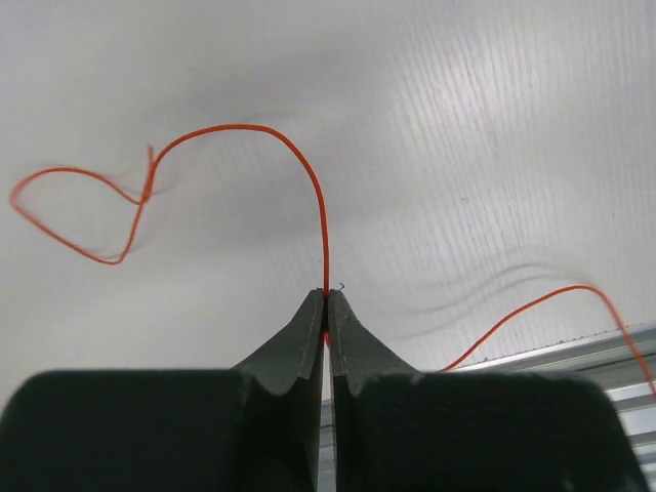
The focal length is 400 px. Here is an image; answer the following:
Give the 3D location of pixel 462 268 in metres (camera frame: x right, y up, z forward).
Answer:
(0.073, -0.009, 0.223)

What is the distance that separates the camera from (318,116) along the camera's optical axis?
0.662 feet

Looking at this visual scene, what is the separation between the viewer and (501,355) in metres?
0.240

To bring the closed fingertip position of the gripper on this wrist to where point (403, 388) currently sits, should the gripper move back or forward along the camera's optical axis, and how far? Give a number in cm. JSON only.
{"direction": "back", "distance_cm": 11.7}

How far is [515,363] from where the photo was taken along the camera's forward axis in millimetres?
247

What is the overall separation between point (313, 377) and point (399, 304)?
16.8 centimetres

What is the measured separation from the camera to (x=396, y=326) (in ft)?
0.783

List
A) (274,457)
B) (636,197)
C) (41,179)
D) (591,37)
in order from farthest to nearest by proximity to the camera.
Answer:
1. (41,179)
2. (636,197)
3. (591,37)
4. (274,457)

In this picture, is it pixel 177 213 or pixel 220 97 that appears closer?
pixel 220 97

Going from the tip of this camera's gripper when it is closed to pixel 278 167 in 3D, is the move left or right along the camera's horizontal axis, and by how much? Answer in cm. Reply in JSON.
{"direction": "left", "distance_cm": 2.6}

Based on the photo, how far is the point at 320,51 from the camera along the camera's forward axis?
192mm

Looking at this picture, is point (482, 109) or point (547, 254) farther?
point (547, 254)

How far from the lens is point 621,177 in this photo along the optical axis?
0.201 meters

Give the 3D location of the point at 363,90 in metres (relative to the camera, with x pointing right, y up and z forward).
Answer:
(0.016, 0.079, 0.196)

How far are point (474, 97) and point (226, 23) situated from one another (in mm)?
125

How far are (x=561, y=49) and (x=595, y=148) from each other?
5.0 centimetres

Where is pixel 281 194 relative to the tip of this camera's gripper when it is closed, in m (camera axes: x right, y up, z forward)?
(-0.025, 0.048, 0.067)

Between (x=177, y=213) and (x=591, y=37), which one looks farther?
(x=177, y=213)

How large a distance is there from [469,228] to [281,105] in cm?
11.7

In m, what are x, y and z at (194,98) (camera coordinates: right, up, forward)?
(-0.070, 0.078, 0.204)

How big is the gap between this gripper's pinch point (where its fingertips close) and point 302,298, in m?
0.089

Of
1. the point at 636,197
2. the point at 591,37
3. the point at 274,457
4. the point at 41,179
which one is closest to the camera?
the point at 274,457

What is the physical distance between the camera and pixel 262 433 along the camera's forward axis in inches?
1.58

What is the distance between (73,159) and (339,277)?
0.529 ft

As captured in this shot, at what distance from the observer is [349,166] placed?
20.9 centimetres

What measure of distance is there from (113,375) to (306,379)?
41mm

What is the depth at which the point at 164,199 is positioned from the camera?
0.223 m
